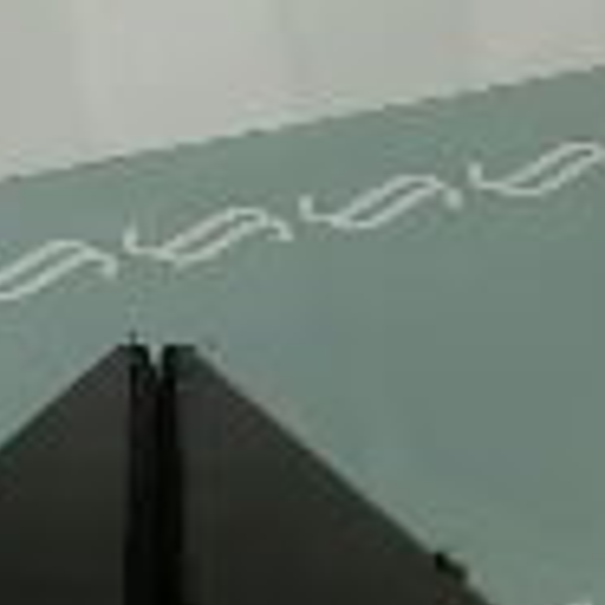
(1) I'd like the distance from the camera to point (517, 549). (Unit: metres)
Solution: about 0.333 m
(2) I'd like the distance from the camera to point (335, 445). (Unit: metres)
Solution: about 0.320 m
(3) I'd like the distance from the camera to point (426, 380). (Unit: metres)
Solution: about 0.321 m
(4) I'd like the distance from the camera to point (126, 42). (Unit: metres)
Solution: about 0.294 m
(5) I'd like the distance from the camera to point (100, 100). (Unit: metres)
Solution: about 0.295 m
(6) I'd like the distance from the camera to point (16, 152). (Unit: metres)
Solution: about 0.294 m
